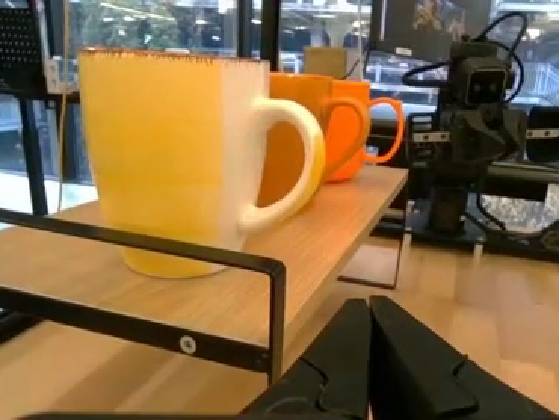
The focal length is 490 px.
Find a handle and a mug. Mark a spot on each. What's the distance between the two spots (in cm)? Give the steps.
Handle: pixel (274, 111), depth ≈ 22.2 cm
Mug: pixel (183, 112), depth ≈ 19.9 cm
Offset across the image ≈ 3.5 cm
Depth offset = 22.2 - 19.9 = 2.3 cm
Distance = √(offset across the image² + depth offset²) = √(3.5² + 2.3²) = 4.2 cm
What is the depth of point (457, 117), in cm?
56.8
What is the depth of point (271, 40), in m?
1.126
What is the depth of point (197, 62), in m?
0.194
